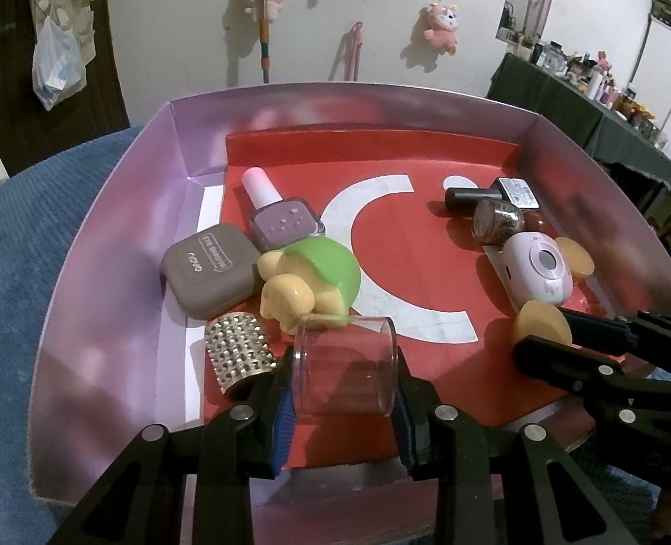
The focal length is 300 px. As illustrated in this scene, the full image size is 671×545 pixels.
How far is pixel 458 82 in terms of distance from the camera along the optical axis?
119.7 centimetres

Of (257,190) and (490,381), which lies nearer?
(490,381)

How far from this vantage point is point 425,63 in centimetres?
111.1

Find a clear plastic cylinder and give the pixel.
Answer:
(344, 372)

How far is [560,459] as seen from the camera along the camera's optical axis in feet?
0.16

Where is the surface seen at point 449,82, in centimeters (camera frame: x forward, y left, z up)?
(119.3, -55.5, 94.7)

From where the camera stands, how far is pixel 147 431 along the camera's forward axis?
0.06 metres

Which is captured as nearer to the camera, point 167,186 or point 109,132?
point 167,186

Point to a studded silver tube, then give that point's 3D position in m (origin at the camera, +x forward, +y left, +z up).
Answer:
(240, 353), at (0.108, 0.036, -0.031)

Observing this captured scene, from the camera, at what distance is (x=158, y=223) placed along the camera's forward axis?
0.16 meters

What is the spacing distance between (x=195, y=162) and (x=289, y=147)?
0.07 metres

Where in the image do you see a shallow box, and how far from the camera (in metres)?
[101, 241], 0.095 metres

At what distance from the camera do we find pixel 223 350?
10.8 cm

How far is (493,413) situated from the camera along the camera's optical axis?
0.12m

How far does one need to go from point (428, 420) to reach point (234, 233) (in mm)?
128

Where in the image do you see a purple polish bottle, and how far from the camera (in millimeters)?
[281, 212], 161 millimeters

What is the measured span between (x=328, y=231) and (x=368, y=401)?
110mm

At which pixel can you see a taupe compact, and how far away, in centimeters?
(211, 270), 13.4 centimeters

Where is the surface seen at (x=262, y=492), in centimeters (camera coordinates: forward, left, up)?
(9.3, 2.9, -8.6)

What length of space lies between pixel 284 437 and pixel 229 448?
0.02m

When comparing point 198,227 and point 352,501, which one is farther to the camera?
point 198,227

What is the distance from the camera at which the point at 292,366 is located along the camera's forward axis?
0.328ft
